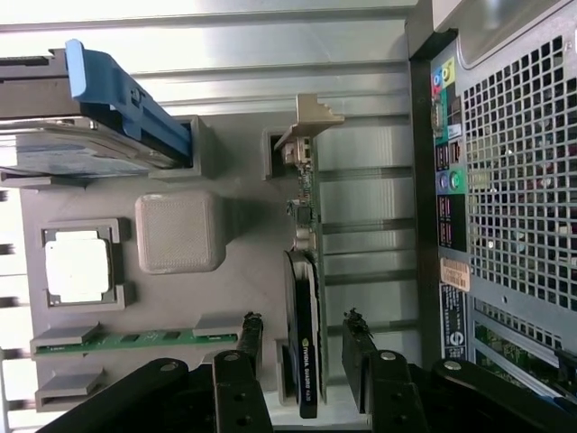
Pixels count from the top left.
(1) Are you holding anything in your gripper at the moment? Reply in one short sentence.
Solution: No object is clearly gripped, as the black jaws are open on either side of an upright card.
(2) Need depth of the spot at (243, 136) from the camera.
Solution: 259 millimeters.
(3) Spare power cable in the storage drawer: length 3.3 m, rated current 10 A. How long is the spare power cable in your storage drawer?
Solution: 3.3 m
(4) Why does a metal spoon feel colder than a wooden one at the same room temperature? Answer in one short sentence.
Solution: Metal conducts heat away from your skin faster than wood does.
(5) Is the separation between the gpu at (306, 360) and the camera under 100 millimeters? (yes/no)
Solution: No.
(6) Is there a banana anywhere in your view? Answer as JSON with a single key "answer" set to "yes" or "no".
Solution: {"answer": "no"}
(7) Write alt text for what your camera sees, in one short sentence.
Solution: A robot gripper reaches toward computer parts held in a grey fixture beside an open metal PC case.
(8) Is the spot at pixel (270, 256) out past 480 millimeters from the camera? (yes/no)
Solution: No.
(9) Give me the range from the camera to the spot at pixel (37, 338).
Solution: 237 millimeters.
